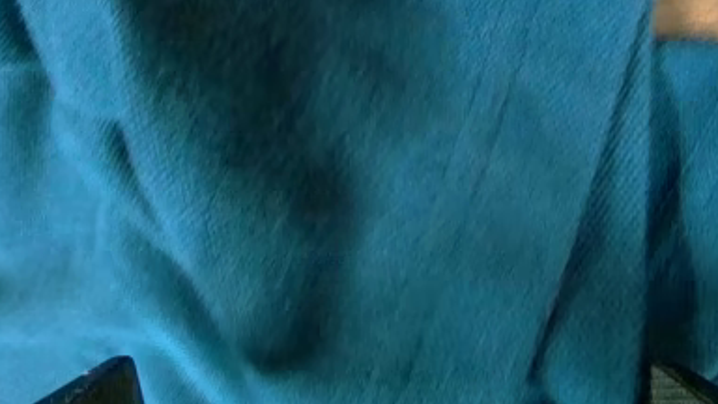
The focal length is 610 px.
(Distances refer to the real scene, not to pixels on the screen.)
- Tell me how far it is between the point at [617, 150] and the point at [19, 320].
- 18.3 cm.
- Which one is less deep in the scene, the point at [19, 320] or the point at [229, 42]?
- The point at [229, 42].
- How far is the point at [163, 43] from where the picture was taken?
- 11.0 cm.
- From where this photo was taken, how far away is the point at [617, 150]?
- 9.8 cm.
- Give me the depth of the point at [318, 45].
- 11.4 cm.
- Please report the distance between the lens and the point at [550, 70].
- 10.1 cm.
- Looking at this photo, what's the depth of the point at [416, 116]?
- 11.2 cm.
